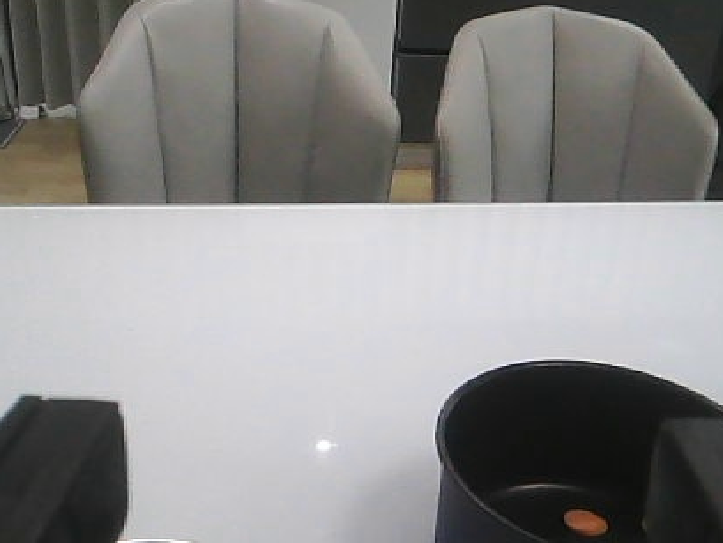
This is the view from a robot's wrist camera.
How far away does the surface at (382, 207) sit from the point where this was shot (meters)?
0.978
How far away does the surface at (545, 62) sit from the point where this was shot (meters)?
1.448
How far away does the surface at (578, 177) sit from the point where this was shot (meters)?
1.469
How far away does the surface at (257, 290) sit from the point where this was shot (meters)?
0.770
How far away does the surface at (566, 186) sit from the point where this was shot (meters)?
1.479
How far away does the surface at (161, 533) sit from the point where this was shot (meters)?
0.486
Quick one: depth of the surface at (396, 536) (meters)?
0.488
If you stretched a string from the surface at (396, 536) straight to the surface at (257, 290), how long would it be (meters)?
0.330
